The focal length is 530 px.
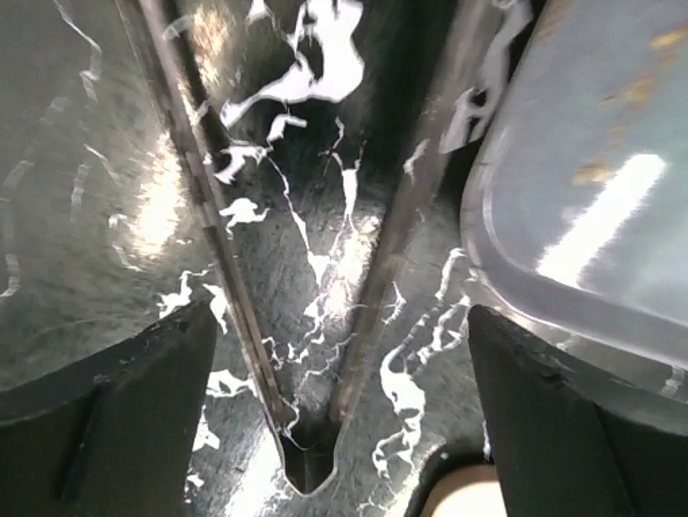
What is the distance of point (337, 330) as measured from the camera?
8.29 inches

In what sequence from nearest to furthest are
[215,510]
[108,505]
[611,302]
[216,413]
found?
1. [108,505]
2. [611,302]
3. [216,413]
4. [215,510]

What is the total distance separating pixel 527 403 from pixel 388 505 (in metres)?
0.18

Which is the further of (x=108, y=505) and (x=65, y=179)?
(x=65, y=179)

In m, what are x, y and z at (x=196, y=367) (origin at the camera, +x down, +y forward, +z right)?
(0.027, 0.132, -0.037)

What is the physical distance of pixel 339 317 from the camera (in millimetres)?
208

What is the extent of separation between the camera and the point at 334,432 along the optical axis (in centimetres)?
23.4

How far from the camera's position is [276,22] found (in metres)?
0.16

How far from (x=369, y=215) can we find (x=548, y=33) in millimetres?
81

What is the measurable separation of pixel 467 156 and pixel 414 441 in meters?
0.13

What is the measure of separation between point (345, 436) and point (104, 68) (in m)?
0.17

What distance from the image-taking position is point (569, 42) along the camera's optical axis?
6.33 inches

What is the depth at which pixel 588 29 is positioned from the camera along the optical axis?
159 mm

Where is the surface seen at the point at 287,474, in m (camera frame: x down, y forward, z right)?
(0.098, 0.242, -0.026)

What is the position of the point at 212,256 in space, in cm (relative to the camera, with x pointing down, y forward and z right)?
(-0.1, 19.4, -4.8)

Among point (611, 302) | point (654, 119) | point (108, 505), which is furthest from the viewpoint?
point (611, 302)

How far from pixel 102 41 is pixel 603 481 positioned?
17.2 cm

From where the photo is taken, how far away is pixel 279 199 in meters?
0.19

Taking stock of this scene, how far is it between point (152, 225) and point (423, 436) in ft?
0.48

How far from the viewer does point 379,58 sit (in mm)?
166

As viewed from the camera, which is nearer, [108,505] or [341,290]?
[108,505]

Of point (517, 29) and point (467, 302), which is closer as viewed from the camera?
point (517, 29)

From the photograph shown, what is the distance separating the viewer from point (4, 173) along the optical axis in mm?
178
